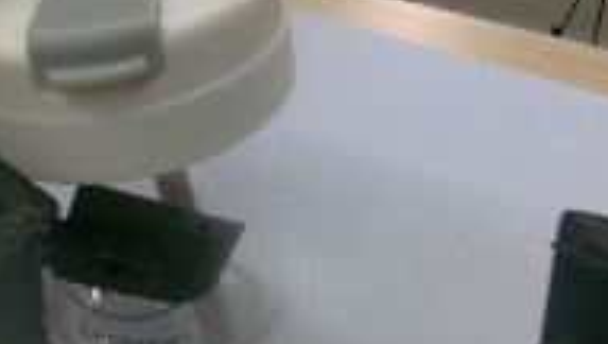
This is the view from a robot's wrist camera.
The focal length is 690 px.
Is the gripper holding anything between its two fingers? No, the space between the fingers looks empty, though one finger is right by the clear cup.
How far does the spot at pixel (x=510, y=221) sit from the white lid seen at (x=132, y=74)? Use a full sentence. Going straight from the white lid seen at (x=132, y=74) to the spot at pixel (x=510, y=221) covers 184 mm.
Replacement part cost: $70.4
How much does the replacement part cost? The replacement part costs $70.4.
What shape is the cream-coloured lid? Round, like a disc
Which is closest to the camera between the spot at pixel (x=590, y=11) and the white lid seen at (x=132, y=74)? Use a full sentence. Of the spot at pixel (x=590, y=11) and the white lid seen at (x=132, y=74), the one in front from the camera's view is the white lid seen at (x=132, y=74).
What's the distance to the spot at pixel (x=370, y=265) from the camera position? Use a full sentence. The picture puts the spot at pixel (x=370, y=265) at a depth of 246 mm.
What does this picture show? A clear cup with a cream lid and a straw stands on a white surface, with dark gripper fingers at the edges of the view.
